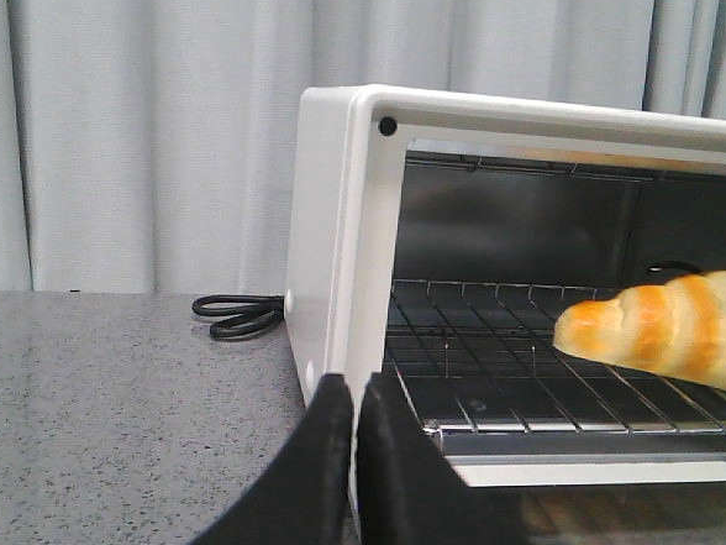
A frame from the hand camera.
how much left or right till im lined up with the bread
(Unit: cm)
15.8 right
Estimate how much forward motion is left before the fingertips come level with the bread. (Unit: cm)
16.0
